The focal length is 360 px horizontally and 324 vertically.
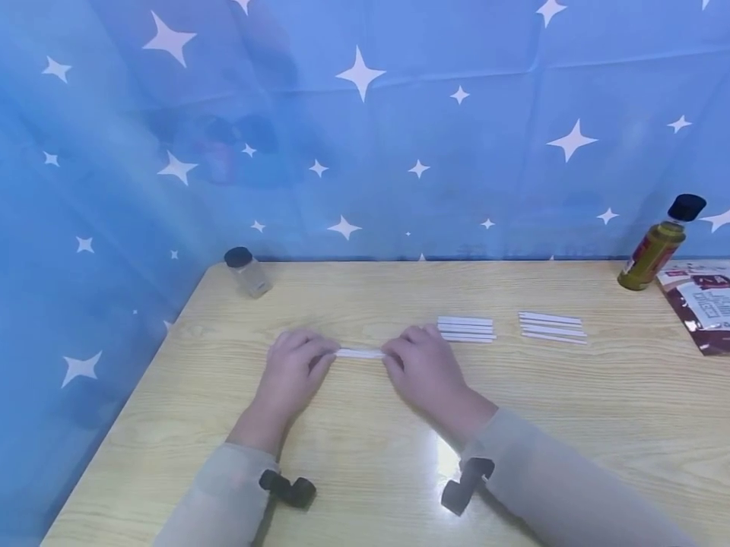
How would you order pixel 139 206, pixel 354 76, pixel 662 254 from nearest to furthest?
pixel 354 76 → pixel 662 254 → pixel 139 206

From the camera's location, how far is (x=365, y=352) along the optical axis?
0.565m

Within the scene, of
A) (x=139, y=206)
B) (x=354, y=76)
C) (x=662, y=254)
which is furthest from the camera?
(x=139, y=206)

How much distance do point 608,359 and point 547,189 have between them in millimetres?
292

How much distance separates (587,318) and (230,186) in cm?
63.8

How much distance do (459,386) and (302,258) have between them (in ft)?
1.365

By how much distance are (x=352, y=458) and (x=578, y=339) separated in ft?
1.223

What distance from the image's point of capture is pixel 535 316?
55.7 cm

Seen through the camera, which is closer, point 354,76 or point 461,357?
point 354,76

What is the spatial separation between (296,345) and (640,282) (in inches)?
21.84

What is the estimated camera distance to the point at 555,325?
54.1 cm

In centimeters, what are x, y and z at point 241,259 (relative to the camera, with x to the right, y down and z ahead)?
(-20.8, -2.7, 62.1)

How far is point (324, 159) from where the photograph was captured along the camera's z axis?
558mm

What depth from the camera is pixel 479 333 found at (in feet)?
1.809

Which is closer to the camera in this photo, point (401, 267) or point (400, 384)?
point (400, 384)

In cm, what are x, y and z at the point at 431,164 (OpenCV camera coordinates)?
(10.1, -18.2, 53.4)

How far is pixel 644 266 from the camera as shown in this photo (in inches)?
20.91

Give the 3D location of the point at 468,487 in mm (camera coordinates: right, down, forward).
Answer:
(116, 264, 393)

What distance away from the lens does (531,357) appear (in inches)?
20.14

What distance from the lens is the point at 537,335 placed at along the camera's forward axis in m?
0.535

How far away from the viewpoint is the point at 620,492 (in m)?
0.365

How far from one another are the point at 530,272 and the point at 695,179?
0.889 ft

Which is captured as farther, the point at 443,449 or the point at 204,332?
the point at 204,332
